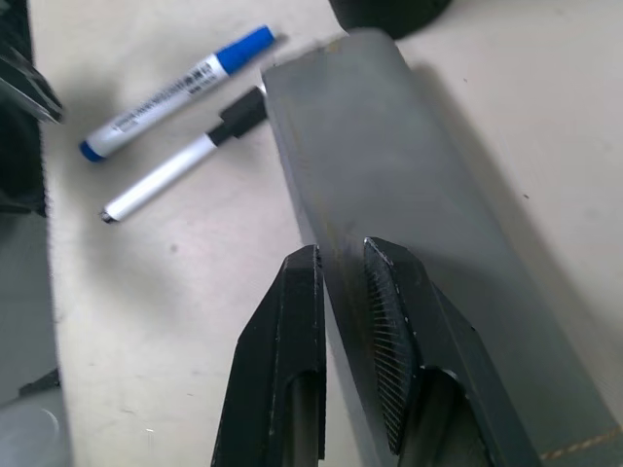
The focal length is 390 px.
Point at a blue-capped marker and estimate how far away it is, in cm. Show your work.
Pixel: (230, 58)
Endpoints: (84, 155), (270, 32)
Size in the image = sqrt((270 - 84)^2 + (155 - 32)^2) = 223 px
Actual size: about 12.9 cm
Distance = focal length * actual size / size in the image = 390 * 12.9 / 223 = 22.6 cm
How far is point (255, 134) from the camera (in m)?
0.193
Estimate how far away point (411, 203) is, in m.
0.107
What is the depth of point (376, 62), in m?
0.132
